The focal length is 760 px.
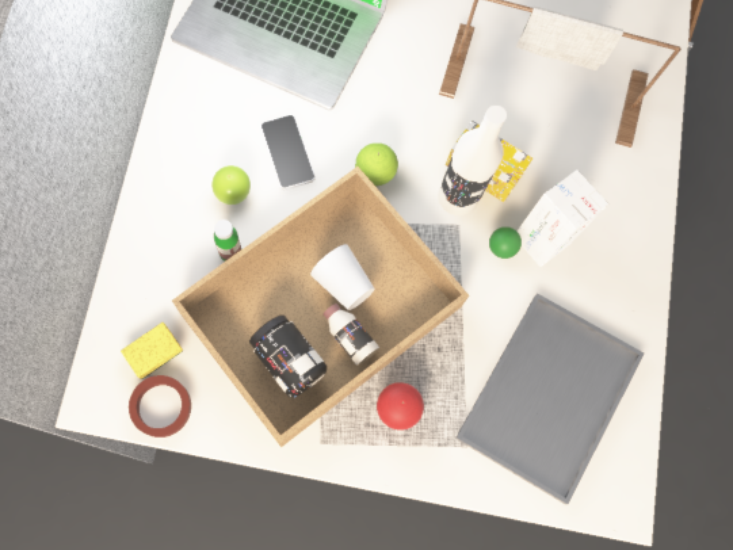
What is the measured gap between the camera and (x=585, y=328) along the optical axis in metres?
1.37

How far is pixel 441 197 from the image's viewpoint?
140.5 centimetres

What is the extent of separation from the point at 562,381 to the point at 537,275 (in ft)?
0.63

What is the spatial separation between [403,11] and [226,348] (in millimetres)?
758

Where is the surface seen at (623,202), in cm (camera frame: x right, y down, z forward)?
(47.0, -13.2, 145.1)

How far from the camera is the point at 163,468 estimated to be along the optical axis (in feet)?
6.85

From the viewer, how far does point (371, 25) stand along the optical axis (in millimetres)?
1517

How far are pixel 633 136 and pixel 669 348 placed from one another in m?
1.02

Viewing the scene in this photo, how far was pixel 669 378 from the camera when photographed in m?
2.27

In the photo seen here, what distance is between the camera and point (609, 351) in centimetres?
136.0

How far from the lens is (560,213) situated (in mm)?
1229

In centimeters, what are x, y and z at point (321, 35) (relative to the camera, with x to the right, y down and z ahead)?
(-8.8, -46.4, 150.2)

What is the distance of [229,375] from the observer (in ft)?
4.03

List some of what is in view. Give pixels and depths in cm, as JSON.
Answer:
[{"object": "bottle", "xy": [473, 164], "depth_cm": 123.5}, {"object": "tray", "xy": [550, 398], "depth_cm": 132.7}, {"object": "phone", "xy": [287, 152], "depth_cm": 142.8}]
